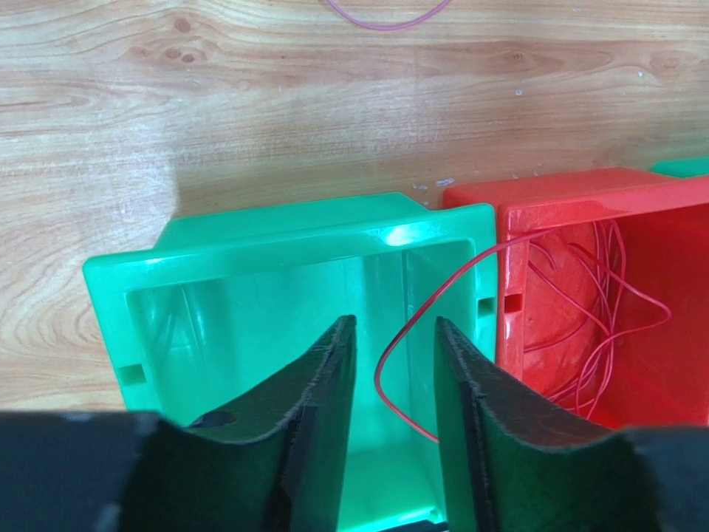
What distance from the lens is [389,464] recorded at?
25.7cm

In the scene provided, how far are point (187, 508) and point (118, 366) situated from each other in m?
0.12

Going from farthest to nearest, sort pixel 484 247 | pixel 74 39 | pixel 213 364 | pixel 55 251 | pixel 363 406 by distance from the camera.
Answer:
pixel 363 406 → pixel 213 364 → pixel 55 251 → pixel 74 39 → pixel 484 247

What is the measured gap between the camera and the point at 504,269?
0.16m

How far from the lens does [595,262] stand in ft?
0.83

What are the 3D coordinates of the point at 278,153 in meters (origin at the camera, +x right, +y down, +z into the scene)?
(-0.032, -0.048, 0.208)

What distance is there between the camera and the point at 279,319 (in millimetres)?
231

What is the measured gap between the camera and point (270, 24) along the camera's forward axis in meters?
0.19

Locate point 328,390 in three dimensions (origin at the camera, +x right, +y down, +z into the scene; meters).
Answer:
(-0.005, 0.023, 0.089)

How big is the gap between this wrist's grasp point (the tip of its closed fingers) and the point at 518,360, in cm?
5.5

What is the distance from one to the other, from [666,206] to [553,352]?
0.13 m

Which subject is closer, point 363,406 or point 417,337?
point 417,337

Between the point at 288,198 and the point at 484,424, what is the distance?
0.16m

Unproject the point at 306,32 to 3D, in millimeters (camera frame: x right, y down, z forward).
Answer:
(-19, -93, 195)

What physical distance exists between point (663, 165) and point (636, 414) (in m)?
0.14

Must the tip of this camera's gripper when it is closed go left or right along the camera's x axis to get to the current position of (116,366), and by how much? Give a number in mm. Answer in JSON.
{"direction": "left", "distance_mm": 79}

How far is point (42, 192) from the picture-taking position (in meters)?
0.20

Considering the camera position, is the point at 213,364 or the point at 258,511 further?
the point at 213,364

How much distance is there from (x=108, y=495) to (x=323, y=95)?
19.3 centimetres

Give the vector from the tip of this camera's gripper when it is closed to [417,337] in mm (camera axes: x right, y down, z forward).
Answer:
(17, 12, 70)

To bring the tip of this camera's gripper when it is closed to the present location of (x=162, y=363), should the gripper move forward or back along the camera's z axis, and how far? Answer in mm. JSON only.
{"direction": "forward", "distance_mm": 23}

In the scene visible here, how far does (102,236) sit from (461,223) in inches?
5.79

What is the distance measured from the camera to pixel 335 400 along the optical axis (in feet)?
0.30

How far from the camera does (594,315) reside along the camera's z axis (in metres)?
0.26

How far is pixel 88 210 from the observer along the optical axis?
0.657ft

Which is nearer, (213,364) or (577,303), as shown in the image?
(213,364)

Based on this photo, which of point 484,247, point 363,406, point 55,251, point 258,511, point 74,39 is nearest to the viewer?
point 258,511
